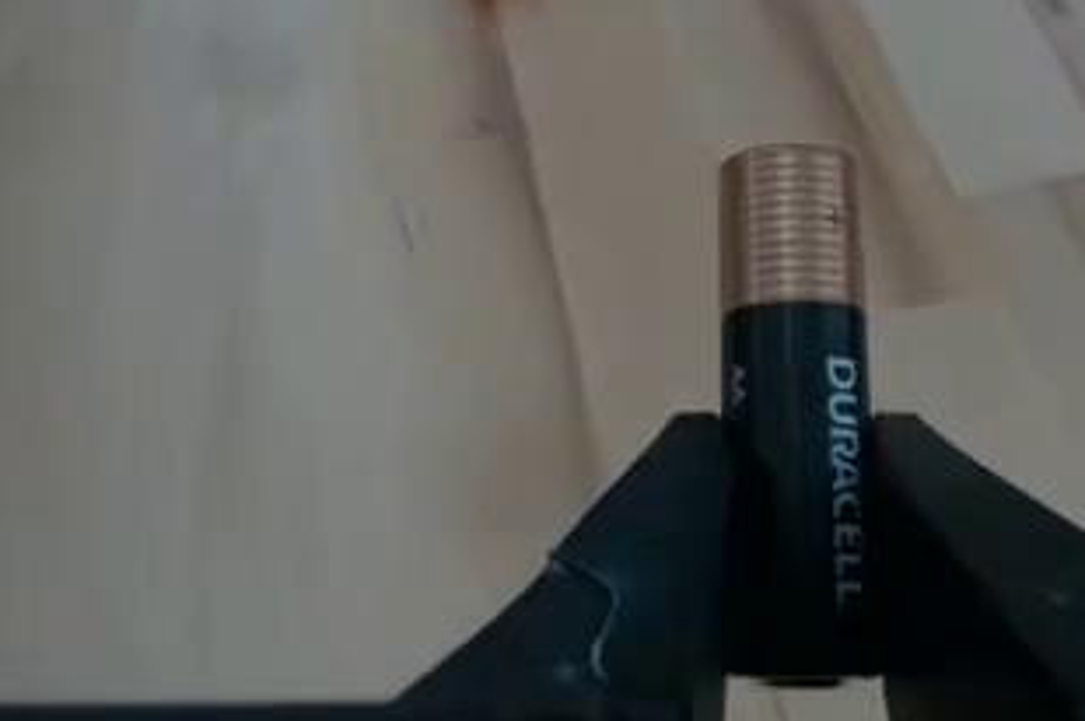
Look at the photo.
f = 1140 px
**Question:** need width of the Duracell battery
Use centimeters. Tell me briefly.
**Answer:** Side to side, the width of the Duracell battery is about 1.3 cm.

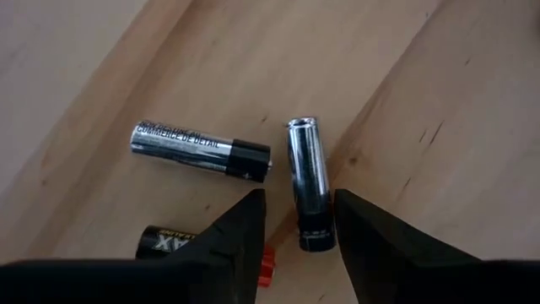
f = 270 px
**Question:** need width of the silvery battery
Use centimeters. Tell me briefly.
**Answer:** Side to side, the width of the silvery battery is about 1.3 cm.

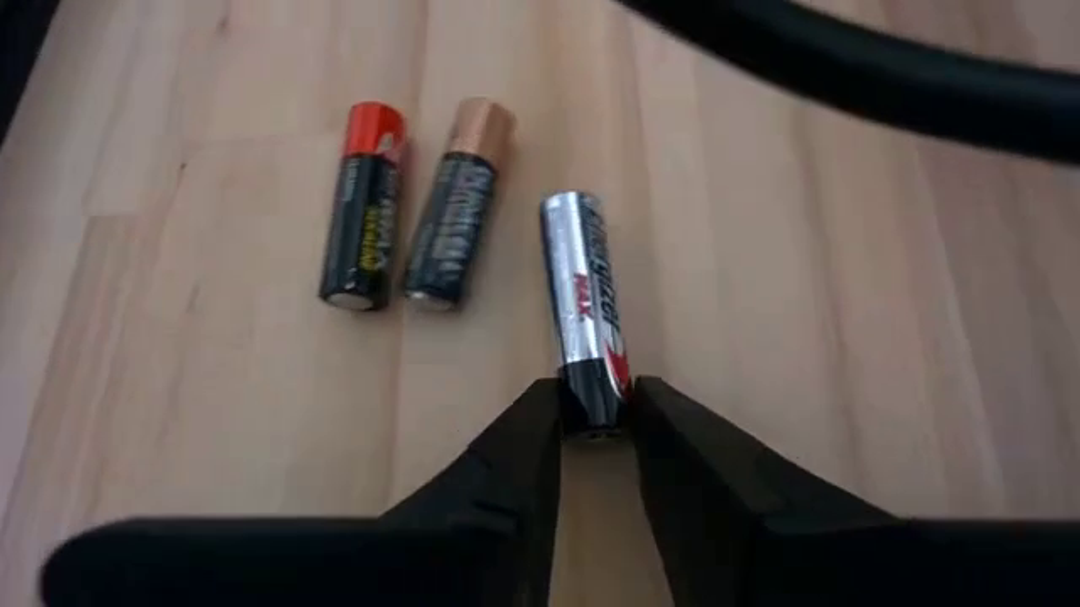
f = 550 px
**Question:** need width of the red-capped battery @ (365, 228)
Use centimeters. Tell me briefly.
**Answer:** Side to side, the width of the red-capped battery @ (365, 228) is about 1.3 cm.

